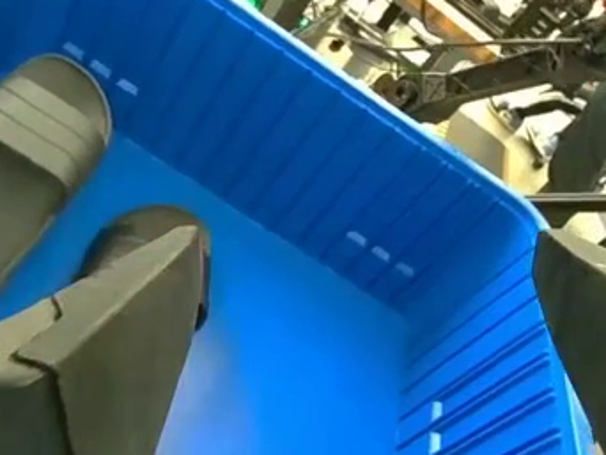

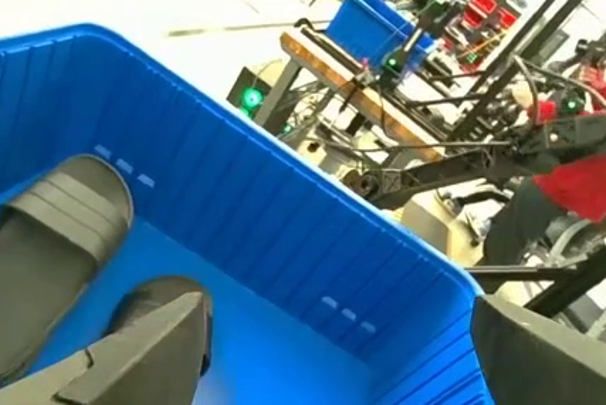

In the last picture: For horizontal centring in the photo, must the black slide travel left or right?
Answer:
right
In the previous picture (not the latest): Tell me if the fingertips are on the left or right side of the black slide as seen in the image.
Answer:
right
